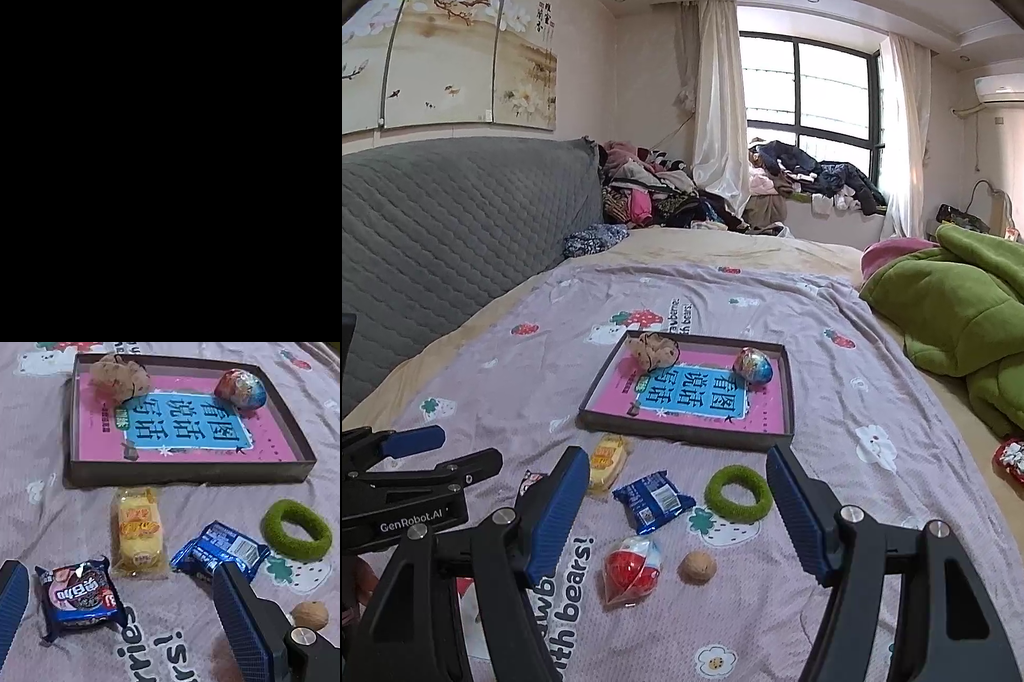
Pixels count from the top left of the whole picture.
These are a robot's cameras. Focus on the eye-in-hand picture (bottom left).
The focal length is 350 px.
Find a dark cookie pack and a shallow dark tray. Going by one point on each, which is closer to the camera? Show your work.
Dark cookie pack: at (80, 596), depth ≈ 26.2 cm
Shallow dark tray: at (189, 474), depth ≈ 38.4 cm
Comparison: 26.2 < 38.4
Answer: dark cookie pack
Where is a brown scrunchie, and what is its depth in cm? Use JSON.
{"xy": [120, 376], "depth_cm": 43.0}
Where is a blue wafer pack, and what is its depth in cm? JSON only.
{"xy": [219, 551], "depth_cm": 29.8}
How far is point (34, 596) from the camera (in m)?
0.275
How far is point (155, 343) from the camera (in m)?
0.610
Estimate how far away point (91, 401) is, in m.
0.470
